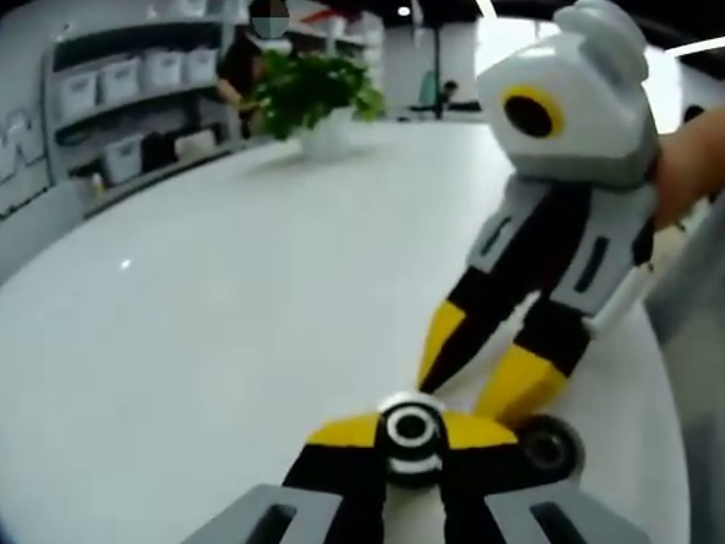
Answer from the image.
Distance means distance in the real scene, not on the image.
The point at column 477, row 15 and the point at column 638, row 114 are 5.496 m apart.
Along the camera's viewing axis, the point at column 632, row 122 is 0.071 m out.
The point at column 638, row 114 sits 0.072 m from the camera.
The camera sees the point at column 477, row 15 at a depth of 3.428 m.
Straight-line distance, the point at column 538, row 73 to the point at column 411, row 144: 0.851 m.
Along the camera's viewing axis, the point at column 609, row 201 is 0.098 m out.
